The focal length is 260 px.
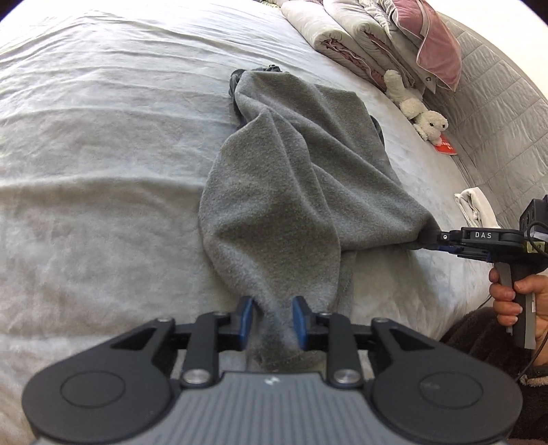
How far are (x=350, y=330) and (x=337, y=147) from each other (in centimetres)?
23.0

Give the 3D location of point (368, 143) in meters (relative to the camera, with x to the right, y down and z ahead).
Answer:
(0.137, -0.139, 0.328)

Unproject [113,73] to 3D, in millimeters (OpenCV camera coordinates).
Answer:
(-201, -213, 226)

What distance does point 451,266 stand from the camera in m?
0.386

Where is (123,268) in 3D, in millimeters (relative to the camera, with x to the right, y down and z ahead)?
(-98, 18, 148)

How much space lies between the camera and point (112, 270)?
0.143m

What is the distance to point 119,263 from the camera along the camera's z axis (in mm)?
148

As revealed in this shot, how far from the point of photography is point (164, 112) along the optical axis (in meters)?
0.236

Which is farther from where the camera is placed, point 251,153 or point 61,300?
point 251,153

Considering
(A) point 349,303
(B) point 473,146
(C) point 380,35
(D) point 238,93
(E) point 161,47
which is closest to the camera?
(A) point 349,303

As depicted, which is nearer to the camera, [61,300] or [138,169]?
[61,300]

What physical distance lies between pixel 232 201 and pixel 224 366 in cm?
11.4

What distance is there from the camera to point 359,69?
792 mm

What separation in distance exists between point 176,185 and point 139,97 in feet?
0.461

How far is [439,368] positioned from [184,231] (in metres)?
0.177

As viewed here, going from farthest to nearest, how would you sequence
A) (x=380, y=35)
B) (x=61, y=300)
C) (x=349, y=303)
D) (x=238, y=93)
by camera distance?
(x=380, y=35) > (x=238, y=93) > (x=349, y=303) > (x=61, y=300)

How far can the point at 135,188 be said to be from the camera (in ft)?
0.579

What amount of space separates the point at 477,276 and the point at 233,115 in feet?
1.963

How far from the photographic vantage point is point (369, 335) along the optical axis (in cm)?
9.0

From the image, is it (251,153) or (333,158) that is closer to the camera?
(251,153)

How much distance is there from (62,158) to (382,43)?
1.007 meters

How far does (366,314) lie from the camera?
0.225m

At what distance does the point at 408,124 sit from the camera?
28.16 inches
